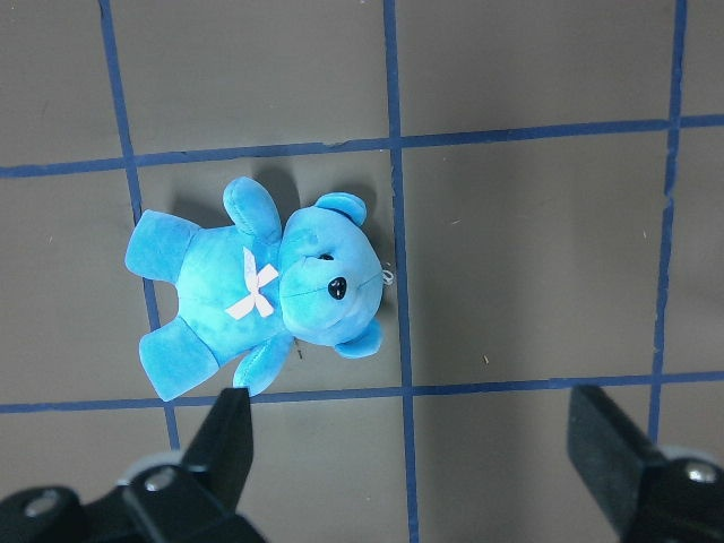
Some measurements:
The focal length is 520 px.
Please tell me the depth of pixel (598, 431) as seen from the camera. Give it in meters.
0.123m
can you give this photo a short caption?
a plush bear lies on a tiled floor between two dark gripper fingers.
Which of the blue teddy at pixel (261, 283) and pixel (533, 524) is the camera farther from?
Pixel (533, 524)
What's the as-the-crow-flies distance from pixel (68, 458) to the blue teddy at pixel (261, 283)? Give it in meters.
0.292m
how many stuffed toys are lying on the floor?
there is one stuffed toy.
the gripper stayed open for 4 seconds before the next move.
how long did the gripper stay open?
4 seconds
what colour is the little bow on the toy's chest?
white
